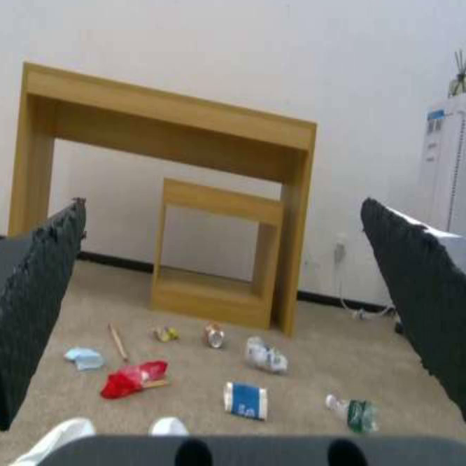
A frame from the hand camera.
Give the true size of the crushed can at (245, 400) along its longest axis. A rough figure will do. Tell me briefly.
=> Looks like 123 mm.
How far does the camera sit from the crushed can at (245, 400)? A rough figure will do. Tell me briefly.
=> It's roughly 947 mm from the lens.
